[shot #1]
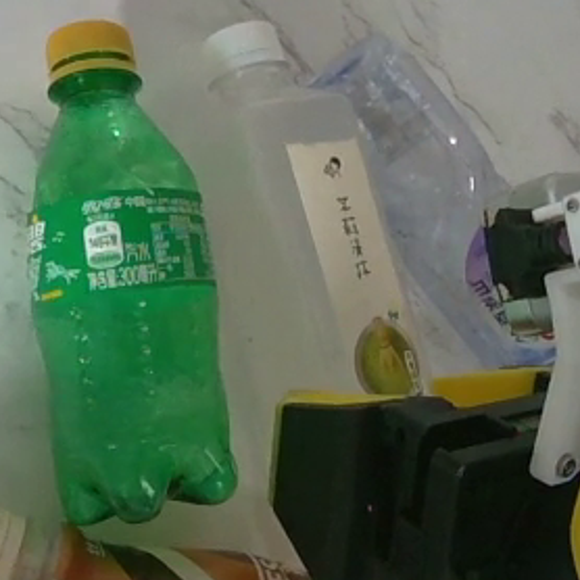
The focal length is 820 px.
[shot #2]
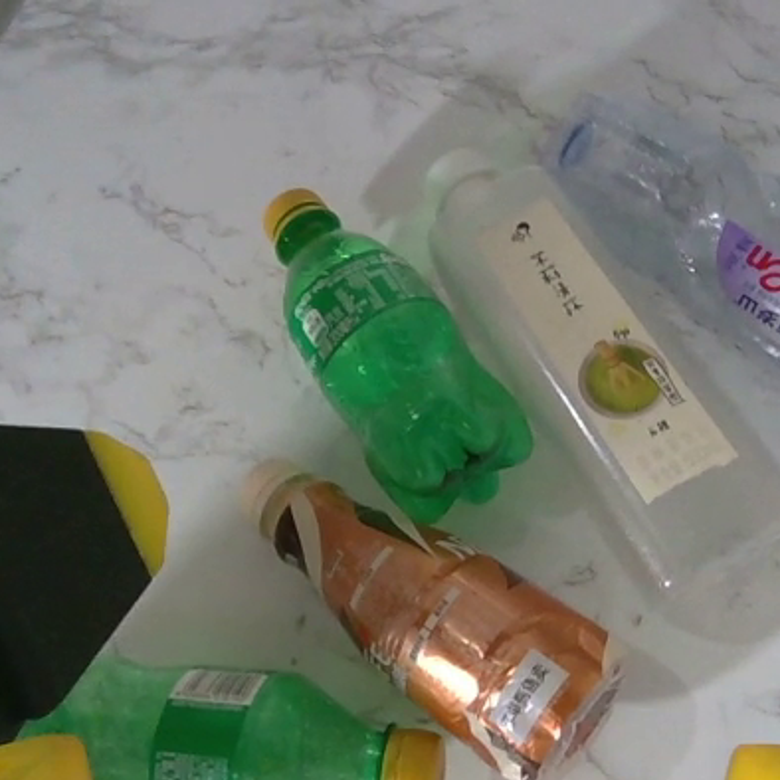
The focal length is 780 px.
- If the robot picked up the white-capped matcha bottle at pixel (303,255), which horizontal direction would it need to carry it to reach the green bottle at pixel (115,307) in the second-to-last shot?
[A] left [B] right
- A
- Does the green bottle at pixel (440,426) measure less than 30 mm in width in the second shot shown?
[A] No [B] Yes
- A
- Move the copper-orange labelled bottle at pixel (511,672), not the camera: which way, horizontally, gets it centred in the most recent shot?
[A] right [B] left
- B
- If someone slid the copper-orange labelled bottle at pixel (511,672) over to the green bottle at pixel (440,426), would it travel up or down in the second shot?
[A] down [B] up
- B
